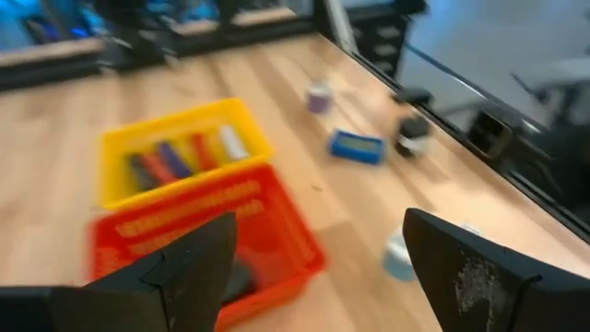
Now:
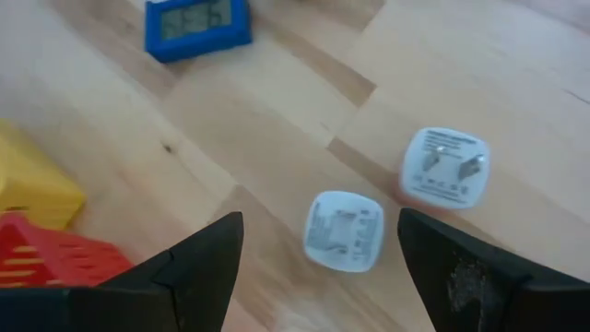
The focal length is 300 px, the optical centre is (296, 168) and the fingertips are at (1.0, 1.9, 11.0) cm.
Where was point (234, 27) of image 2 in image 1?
[375, 154]
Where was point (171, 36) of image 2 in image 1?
[343, 144]
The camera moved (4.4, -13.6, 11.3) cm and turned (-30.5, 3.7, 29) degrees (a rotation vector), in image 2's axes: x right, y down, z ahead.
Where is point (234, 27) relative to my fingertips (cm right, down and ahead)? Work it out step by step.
Same point in image 1: (375, 154)
Lens distortion: small
Without the rotation = (375, 154) rotated by (30.5, -3.7, -29) degrees = (304, -62)
Parallax in y = -62 - 27 = -89 px
Pixels from centre = -62 - 168 = -230 px
Depth = (focal length * move down - pixels from centre * move ahead) / parallax = (300 * (-13.6) - (-230) * 11.3) / (-89) = (-4080 - (-2599)) / (-89) = -1481 / (-89) = 16.6 cm
Right of the camera = (x - centre x) * depth / focal length = (234 - 296) * 16.6 / 300 = -3.4 cm
Down from the camera = (y - centre y) * depth / focal length = (27 - 168) * 16.6 / 300 = -7.8 cm
From the fingertips = (right, down, depth) - fingertips = (-3.4, -7.8, 16.6) - (1.0, 1.9, 11.0) = (-4.4, -9.7, 5.6) cm
Between the fingers? no
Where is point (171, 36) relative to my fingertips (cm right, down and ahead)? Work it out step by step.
Same point in image 1: (343, 144)
Lens distortion: small
Without the rotation = (343, 144) rotated by (30.5, -3.7, -29) degrees = (264, -55)
Parallax in x = 264 - 171 = 93 px
Pixels from centre = 264 - 296 = -32 px
Depth = (focal length * move right - pixels from centre * move ahead) / parallax = (300 * 4.4 - (-32) * 11.3) / 93 = (1320 - (-361.6)) / 93 = 1681.6 / 93 = 18.1 cm
Right of the camera: about -7.7 cm
Down from the camera: about -8.1 cm
From the fingertips = (right, down, depth) - fingertips = (-7.7, -8.1, 18.1) - (1.0, 1.9, 11.0) = (-8.7, -10.0, 7.1) cm
Between the fingers? no
